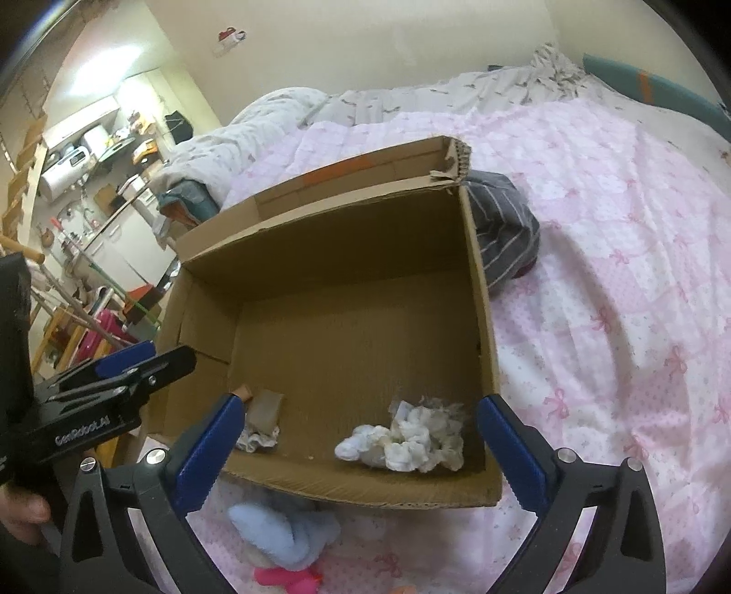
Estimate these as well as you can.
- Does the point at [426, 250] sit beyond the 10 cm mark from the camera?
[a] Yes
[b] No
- [a]
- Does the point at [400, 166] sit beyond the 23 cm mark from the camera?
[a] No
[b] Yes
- [b]
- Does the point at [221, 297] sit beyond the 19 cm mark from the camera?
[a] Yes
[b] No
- [a]
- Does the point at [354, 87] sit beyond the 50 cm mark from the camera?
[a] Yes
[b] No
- [a]
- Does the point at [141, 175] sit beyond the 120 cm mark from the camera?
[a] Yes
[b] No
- [a]
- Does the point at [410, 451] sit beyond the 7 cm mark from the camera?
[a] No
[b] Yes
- [b]
